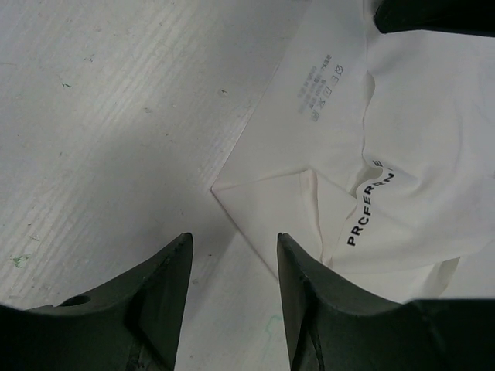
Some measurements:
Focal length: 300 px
Estimate the left/right move needed to align the gripper with the white cloth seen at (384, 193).
For the white cloth: 100mm right.
Is the white cloth beyond where the jaws end up after a 100mm advance along their pointing direction? Reply YES or NO.
NO.
